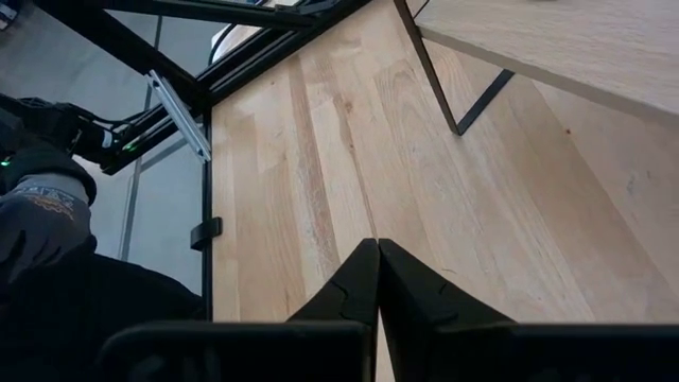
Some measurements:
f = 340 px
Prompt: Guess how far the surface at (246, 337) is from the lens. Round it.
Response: ~3 centimetres

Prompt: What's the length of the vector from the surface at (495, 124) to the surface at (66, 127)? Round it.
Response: ~67 centimetres

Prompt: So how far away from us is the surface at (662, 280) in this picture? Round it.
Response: ~23 centimetres

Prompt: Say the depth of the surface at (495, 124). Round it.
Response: ~32 centimetres

